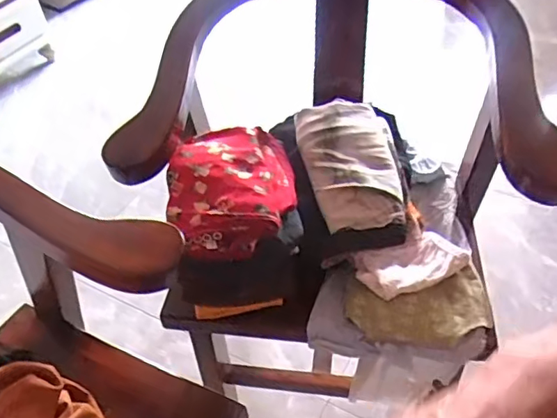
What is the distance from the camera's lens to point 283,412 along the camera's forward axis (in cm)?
109.0

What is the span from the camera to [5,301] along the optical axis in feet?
4.457

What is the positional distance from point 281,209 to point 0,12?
1.855 meters

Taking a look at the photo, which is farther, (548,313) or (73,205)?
(73,205)

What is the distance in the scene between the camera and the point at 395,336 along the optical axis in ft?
2.417

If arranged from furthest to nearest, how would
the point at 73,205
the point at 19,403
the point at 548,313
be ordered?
the point at 73,205, the point at 548,313, the point at 19,403

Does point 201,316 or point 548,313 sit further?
point 548,313

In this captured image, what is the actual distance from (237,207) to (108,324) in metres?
0.764

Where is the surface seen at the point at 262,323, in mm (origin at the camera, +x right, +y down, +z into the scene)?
(-24, 167, 785)

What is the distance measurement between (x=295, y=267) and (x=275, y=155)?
0.172 metres

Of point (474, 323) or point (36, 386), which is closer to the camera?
point (36, 386)

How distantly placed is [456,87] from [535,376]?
1054 mm

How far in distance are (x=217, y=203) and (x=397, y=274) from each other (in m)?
0.271

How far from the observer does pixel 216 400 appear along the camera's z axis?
2.303ft

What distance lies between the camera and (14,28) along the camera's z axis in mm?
2053

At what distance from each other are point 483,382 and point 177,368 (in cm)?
99.1

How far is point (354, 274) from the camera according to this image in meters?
0.784

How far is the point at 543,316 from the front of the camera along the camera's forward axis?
128.8cm

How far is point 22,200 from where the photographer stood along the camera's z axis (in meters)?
0.596

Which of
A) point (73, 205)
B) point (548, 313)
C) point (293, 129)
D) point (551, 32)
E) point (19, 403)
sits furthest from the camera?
point (551, 32)

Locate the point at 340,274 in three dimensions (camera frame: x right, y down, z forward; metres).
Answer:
(0.090, 0.095, 0.792)

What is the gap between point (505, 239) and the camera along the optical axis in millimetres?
1419

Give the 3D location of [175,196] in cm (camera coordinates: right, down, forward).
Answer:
(-14.1, -1.7, 73.4)
